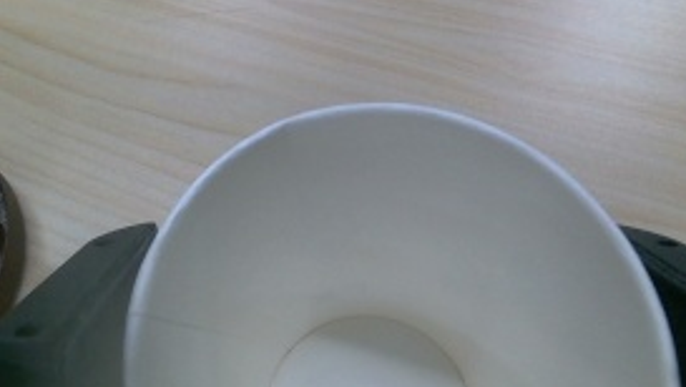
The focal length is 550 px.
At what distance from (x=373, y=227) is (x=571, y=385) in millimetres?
43

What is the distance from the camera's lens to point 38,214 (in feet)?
0.563

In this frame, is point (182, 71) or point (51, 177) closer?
point (51, 177)

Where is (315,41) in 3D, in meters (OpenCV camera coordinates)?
(-0.011, -0.058, 0.213)

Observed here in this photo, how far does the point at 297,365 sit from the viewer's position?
0.479 feet

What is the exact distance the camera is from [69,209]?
173 millimetres

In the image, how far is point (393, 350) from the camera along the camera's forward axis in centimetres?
14.9

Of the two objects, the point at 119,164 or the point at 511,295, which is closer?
the point at 511,295

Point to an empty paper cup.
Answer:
(398, 320)

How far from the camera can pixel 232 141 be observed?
0.187 m

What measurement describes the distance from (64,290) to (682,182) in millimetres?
183

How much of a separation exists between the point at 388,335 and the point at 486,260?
0.201ft

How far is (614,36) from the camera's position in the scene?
0.215 meters

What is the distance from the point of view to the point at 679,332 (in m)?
0.076

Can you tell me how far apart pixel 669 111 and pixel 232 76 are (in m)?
0.156

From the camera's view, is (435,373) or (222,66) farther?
(222,66)

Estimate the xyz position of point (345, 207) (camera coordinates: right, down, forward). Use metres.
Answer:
(0.000, 0.003, 0.097)

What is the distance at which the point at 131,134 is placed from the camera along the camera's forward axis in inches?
7.42
